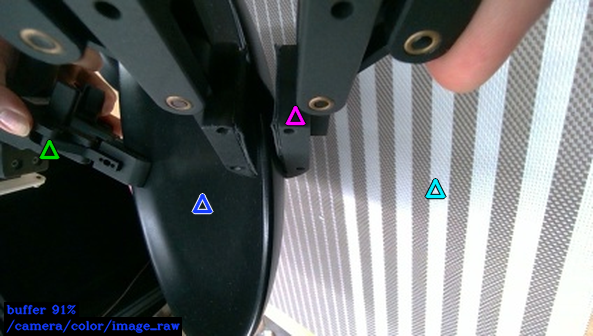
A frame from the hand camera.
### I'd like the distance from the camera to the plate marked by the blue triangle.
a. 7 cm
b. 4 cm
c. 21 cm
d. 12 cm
c

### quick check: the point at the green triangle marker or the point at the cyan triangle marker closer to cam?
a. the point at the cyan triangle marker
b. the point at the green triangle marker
a

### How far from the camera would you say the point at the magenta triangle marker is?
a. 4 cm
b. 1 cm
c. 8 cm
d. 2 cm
c

